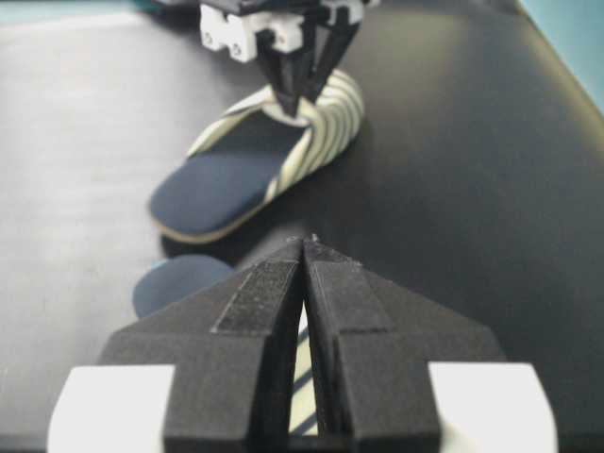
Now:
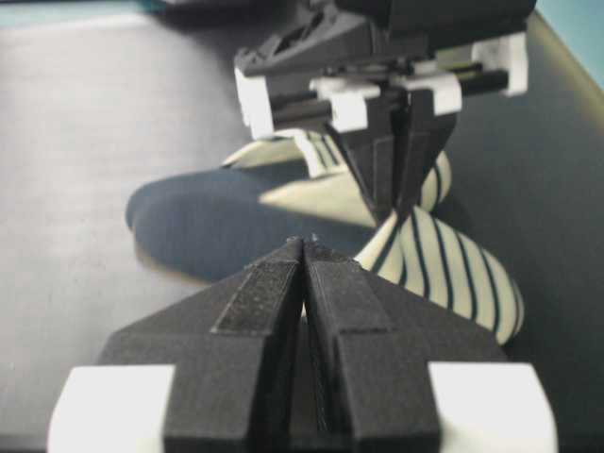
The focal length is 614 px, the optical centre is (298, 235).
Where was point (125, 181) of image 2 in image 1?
[120, 183]
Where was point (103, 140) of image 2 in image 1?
[98, 141]
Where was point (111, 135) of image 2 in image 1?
[106, 136]
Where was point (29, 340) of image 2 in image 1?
[24, 343]
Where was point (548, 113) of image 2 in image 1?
[541, 118]
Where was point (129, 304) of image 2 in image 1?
[123, 307]
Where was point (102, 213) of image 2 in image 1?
[97, 216]
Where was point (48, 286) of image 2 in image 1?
[43, 289]
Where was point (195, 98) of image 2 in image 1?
[190, 100]
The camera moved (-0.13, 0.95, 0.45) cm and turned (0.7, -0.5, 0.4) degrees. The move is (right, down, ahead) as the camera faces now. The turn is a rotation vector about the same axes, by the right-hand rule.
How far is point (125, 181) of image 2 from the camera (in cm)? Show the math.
Match in image 1: (120, 183)
Lens distortion: small
With the camera's turn undone = (120, 183) rotated by (-0.7, 0.5, -0.4) degrees = (126, 192)
Shift in y = 192 - 181 = 11 px
Pixels from centre = 192 - 235 = -43 px
Depth = (focal length · move down - pixels from centre · move ahead) / shift = (614 · 0.95 - (-43) · 0.45) / 11 = (583.3 - (-19.35)) / 11 = 602.65 / 11 = 54.8 cm
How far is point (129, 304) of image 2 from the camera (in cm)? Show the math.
Match in image 1: (123, 307)
Lens distortion: small
With the camera's turn undone = (123, 307) rotated by (-0.7, 0.5, -0.4) degrees = (129, 316)
Shift in y = 316 - 304 = 12 px
Pixels from centre = 316 - 235 = 81 px
Depth = (focal length · move down - pixels from centre · move ahead) / shift = (614 · 0.95 - 81 · 0.45) / 12 = (583.3 - 36.45) / 12 = 546.85 / 12 = 45.6 cm
